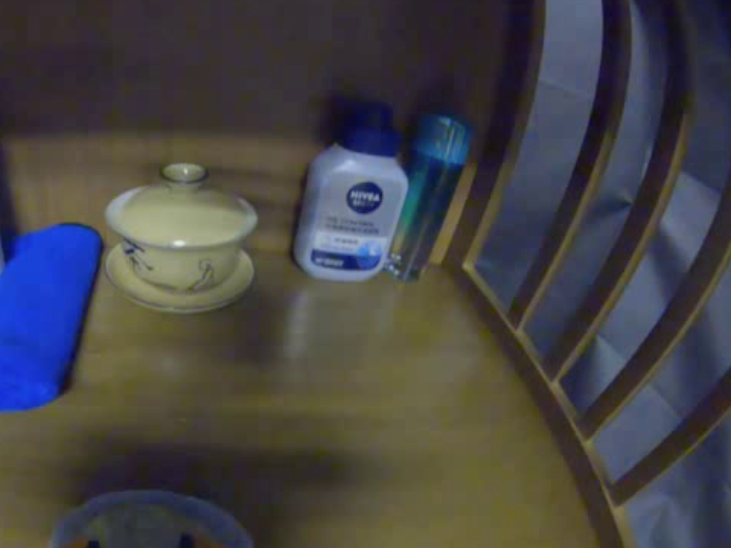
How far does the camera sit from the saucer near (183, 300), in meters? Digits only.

0.249

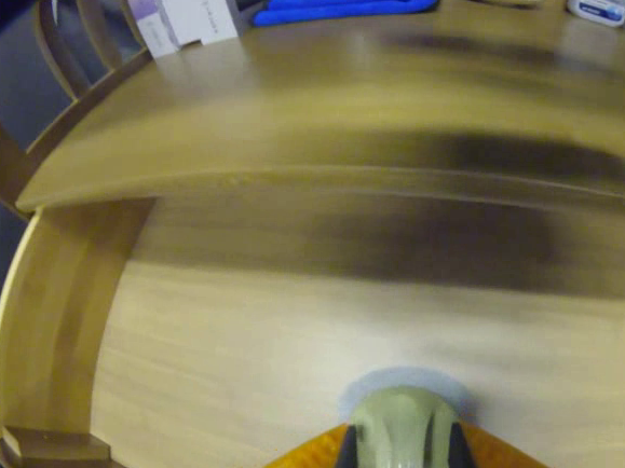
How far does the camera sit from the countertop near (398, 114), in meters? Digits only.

0.110

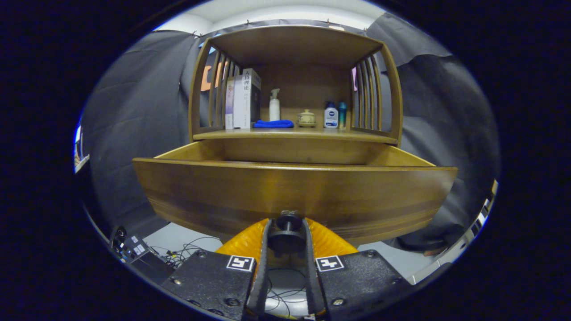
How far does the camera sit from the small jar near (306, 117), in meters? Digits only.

0.534

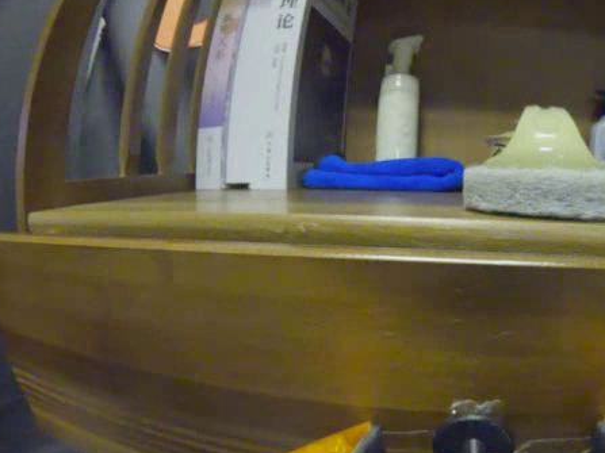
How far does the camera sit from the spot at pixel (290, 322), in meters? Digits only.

0.146

